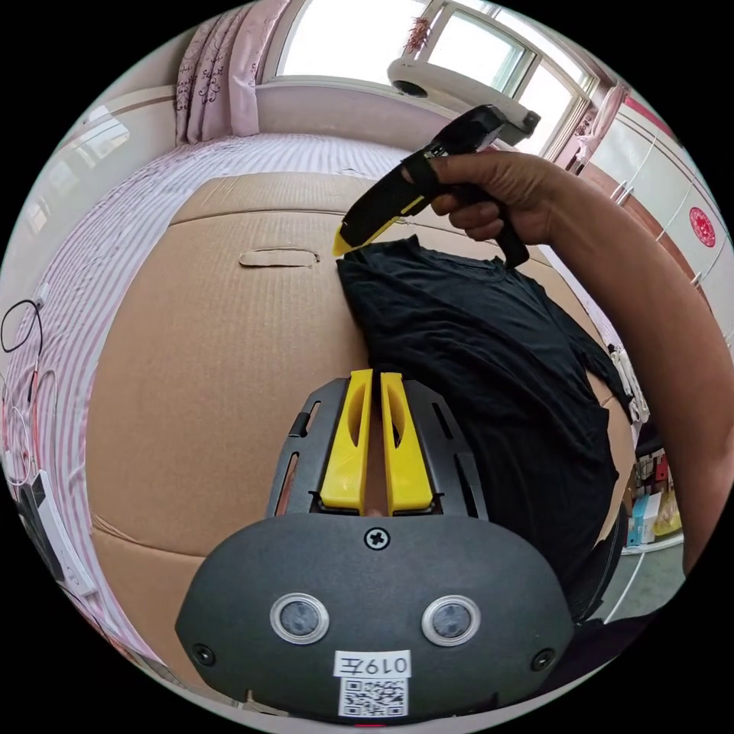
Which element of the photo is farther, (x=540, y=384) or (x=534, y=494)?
(x=540, y=384)

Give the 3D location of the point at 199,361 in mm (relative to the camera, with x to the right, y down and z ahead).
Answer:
(-213, -15, 218)

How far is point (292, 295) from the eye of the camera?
294 mm

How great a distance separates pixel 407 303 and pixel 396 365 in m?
0.121

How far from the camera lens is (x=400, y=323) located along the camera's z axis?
0.997 ft

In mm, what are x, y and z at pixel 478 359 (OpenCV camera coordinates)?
(168, -21, 312)

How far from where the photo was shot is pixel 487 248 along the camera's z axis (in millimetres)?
551

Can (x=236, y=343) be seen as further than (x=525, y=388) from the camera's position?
No

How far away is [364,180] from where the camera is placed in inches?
22.38

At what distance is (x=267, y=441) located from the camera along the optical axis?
20.5 cm

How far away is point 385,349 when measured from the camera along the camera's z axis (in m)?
0.278

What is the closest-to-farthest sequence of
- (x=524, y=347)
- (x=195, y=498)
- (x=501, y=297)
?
(x=195, y=498)
(x=524, y=347)
(x=501, y=297)

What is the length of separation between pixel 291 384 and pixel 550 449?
42.5 cm

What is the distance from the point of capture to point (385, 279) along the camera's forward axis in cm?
33.9

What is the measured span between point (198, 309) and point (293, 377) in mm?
187

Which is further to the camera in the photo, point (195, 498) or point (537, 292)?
point (537, 292)

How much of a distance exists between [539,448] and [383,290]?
367 mm

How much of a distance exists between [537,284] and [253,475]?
0.806 meters

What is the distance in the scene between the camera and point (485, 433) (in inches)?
10.45

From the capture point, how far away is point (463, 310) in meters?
0.356

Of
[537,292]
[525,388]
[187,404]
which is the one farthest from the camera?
[537,292]

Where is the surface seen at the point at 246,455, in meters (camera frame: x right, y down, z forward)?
(-0.128, 0.085, 0.193)

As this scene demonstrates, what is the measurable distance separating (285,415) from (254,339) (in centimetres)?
10.8
